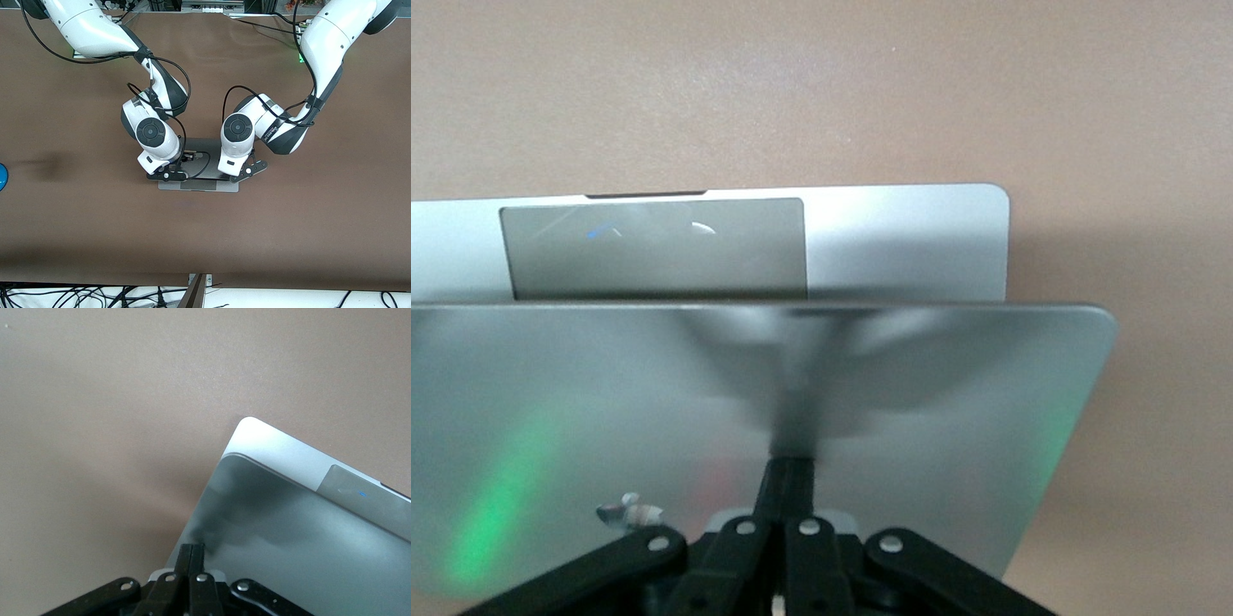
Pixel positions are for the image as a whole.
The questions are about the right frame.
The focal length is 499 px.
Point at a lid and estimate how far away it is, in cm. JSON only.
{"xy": [641, 398], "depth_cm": 14.7}
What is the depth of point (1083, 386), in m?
0.134
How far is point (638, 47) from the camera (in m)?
0.206
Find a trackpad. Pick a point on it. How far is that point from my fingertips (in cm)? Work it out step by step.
Where the fingertips would meet: pixel (792, 490), depth ≈ 16.4 cm
Trackpad: pixel (654, 244), depth ≈ 21.7 cm
Forward = object depth - fingertip depth = 21.7 - 16.4 = 5.3 cm
Right of the fingertips ≈ -6.4 cm
Down from the fingertips ≈ -8.8 cm
Distance = √(forward² + right² + down²) = √(5.3² + (-6.4)² + (-8.8)²) = 12.1 cm
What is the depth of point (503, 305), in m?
0.135
